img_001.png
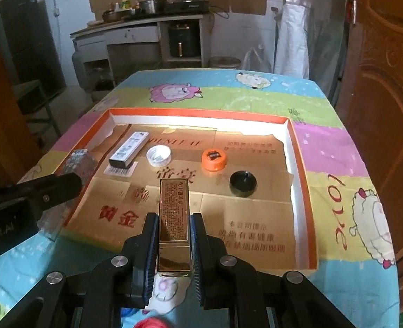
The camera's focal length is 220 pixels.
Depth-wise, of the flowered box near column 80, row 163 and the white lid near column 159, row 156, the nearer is the flowered box.
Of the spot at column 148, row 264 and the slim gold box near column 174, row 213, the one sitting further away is the slim gold box near column 174, row 213.
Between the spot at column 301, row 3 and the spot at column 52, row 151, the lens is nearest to the spot at column 52, row 151.
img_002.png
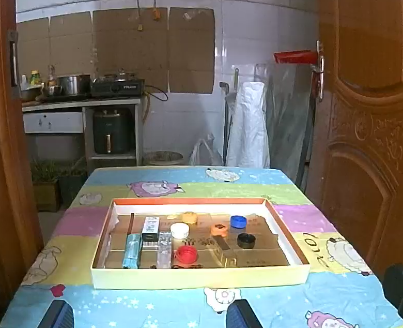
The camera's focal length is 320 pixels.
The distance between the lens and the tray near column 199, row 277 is 0.385 m.
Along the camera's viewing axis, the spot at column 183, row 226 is 0.514 m out.
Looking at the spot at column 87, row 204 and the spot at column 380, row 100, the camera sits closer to the spot at column 87, row 204.
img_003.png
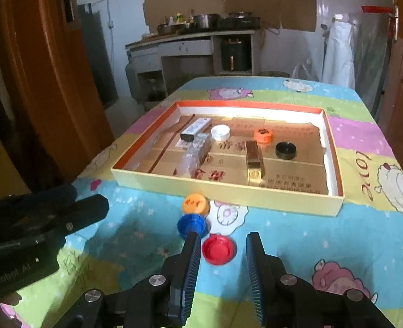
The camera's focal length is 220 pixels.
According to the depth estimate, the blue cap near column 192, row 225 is 0.229 m from the camera.
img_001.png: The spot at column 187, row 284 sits 0.163 m from the camera.
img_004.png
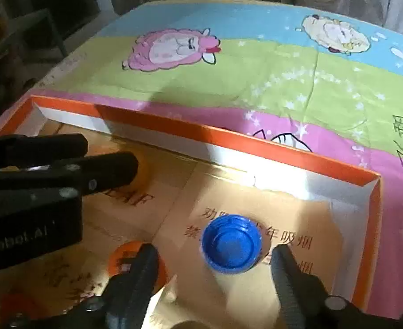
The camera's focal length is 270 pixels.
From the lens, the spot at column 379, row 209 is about 0.108 m away.
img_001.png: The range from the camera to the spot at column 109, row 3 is 1.633 m.
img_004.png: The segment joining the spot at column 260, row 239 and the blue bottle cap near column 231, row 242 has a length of 0.016 m.
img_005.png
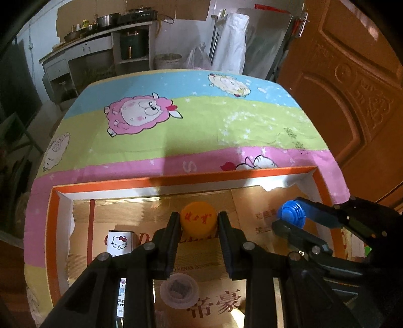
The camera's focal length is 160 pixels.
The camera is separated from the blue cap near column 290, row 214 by 0.122 m.
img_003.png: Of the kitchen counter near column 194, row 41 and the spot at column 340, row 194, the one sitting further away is the kitchen counter near column 194, row 41.
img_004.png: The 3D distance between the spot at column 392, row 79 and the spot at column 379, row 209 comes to 0.188 m.
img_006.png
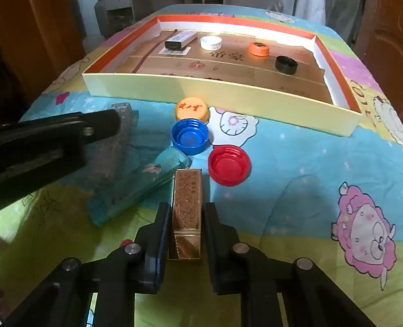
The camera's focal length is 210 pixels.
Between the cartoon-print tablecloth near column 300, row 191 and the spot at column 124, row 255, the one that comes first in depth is the spot at column 124, row 255.
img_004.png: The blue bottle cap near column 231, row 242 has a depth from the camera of 0.138 m.
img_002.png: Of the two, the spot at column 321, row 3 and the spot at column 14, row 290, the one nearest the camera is the spot at column 14, row 290.
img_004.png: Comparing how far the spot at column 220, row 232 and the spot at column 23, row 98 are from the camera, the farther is the spot at column 23, row 98.
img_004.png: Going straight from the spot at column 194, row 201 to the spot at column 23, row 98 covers 0.291 m.
